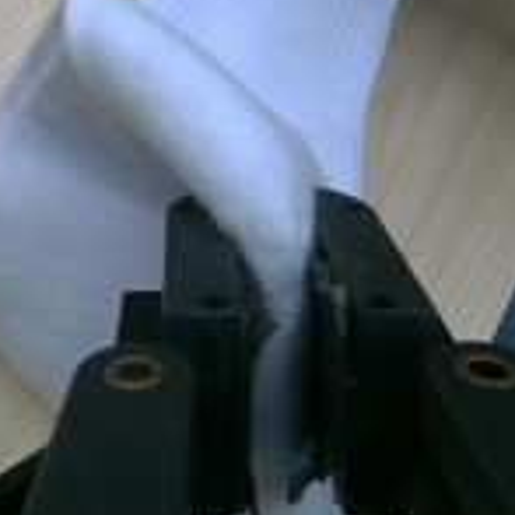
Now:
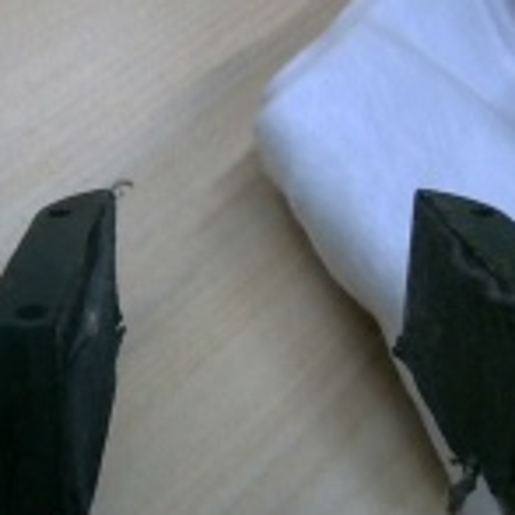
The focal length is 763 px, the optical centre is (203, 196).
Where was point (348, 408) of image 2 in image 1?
hidden
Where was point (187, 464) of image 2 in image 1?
out of view
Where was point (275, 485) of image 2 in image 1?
out of view
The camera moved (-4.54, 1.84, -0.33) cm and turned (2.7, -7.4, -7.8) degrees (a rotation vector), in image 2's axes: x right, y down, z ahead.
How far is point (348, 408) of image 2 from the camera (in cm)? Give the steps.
Same point in image 1: hidden, so can't triangulate
Estimated depth ≈ 15.6 cm
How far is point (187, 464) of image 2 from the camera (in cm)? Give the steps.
Same point in image 1: out of view, so can't triangulate
Estimated depth ≈ 14.2 cm
